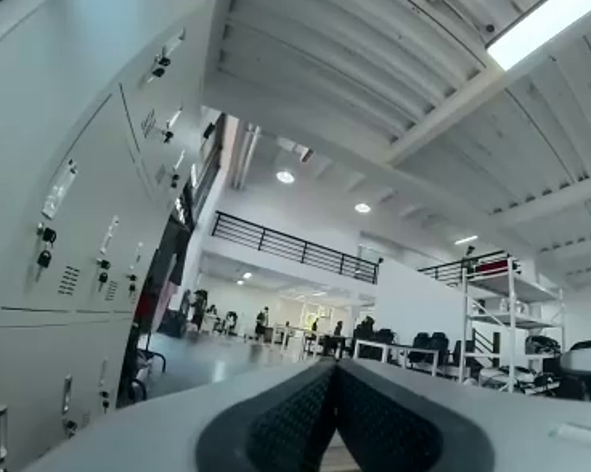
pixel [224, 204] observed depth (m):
5.88
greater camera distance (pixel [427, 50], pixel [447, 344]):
pixel [447, 344]
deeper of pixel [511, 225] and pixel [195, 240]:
pixel [195, 240]
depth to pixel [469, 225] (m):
2.62
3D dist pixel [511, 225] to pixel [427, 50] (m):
2.47
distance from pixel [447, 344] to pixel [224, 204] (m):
6.31
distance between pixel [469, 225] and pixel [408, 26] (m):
2.45
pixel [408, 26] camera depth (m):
1.15
